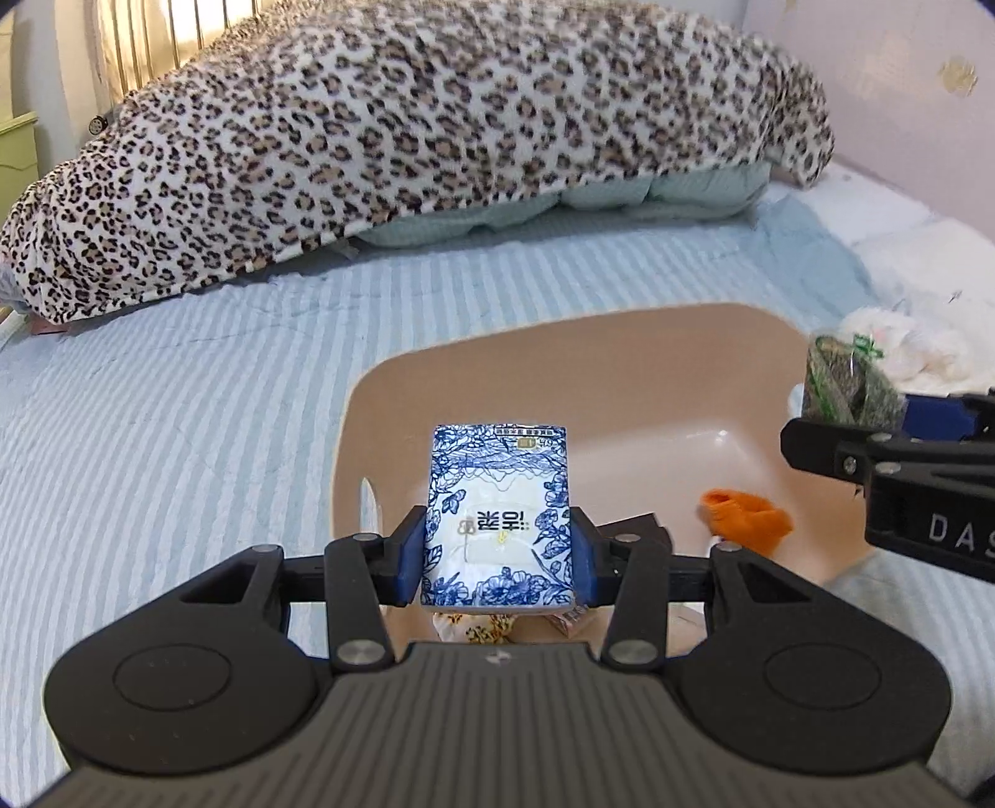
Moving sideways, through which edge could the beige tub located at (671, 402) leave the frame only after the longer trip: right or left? Left.
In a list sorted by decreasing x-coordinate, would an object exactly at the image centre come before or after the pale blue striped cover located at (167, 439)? Before.
